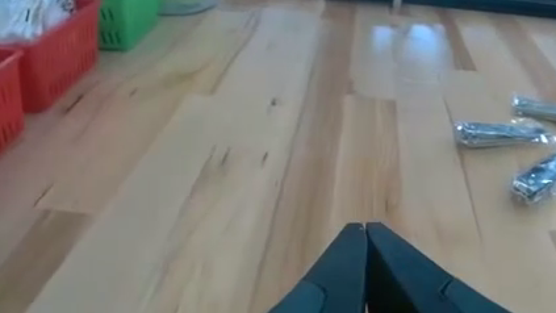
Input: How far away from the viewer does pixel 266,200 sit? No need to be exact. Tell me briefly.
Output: About 264 mm.
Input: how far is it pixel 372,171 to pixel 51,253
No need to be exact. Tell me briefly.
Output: Looks like 192 mm.
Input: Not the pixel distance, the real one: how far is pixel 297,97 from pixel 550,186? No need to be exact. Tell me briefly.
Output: 207 mm or so.
